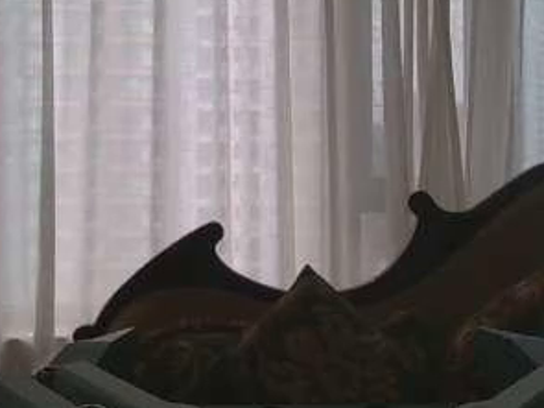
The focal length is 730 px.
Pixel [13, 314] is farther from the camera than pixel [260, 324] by 0.79 meters.
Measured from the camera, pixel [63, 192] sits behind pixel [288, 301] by 0.76 meters.
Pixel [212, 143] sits 2.40 meters from the camera.
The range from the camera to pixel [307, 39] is 2.42 meters.
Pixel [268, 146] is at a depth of 2.42 meters.
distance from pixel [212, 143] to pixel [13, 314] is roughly 0.85 meters
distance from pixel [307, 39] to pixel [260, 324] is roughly 1.19 meters
